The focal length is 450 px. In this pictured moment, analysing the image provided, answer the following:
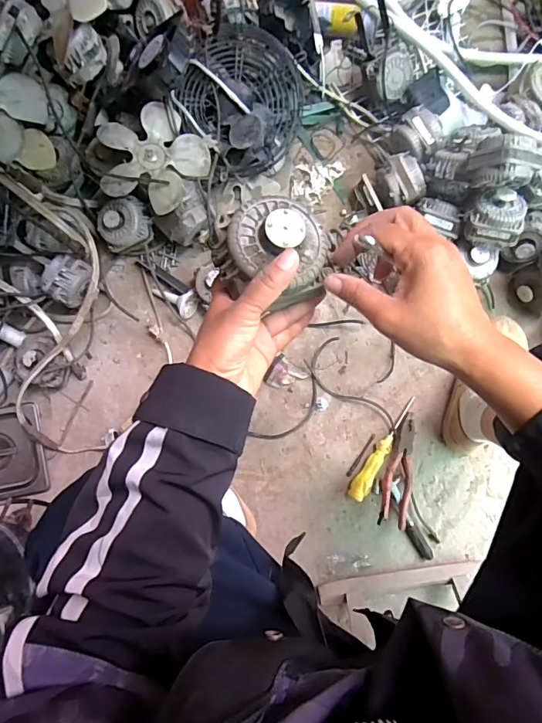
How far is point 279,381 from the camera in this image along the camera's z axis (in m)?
0.807

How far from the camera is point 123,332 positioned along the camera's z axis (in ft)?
2.702

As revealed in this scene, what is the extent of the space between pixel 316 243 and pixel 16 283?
1.975 feet

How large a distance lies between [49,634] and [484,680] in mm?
237

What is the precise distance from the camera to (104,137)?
0.732 m

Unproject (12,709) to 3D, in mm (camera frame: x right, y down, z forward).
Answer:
(-129, 174, 225)

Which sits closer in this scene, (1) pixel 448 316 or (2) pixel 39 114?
(1) pixel 448 316

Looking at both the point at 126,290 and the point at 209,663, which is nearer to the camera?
the point at 209,663

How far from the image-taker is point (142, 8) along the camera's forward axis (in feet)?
2.479

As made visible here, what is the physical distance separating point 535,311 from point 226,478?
28.38 inches

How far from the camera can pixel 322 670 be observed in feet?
0.977

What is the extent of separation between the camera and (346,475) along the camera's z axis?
0.787 meters

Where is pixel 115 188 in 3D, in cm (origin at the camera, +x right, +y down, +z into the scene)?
(-25.4, -28.3, 73.6)

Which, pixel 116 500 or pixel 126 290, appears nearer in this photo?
pixel 116 500

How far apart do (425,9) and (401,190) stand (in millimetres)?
410

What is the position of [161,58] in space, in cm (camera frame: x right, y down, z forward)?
(-16.8, -46.6, 69.3)

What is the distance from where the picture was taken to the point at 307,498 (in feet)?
2.560

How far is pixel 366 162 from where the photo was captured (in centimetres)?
85.5

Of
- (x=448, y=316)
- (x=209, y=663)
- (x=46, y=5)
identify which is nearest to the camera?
(x=209, y=663)

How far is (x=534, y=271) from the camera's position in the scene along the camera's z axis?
75.8 centimetres

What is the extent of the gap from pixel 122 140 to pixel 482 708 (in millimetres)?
822

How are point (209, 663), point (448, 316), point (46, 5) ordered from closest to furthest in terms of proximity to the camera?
point (209, 663)
point (448, 316)
point (46, 5)

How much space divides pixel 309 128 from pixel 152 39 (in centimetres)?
30.4
